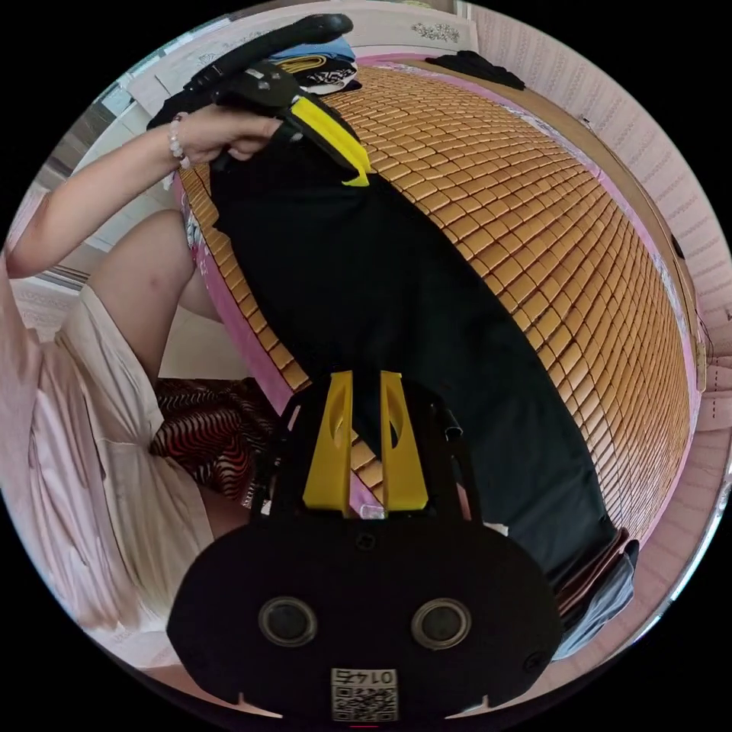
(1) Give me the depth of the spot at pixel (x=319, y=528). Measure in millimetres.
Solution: 46 mm.
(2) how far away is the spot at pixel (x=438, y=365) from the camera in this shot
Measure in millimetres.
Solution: 192 mm.
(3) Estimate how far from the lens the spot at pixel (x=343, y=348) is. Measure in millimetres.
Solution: 203 mm.
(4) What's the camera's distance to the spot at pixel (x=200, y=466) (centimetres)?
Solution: 24.6 cm.
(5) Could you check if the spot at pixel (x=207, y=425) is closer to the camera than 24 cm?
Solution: No.
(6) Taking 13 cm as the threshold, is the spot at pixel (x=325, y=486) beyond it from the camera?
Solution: No.
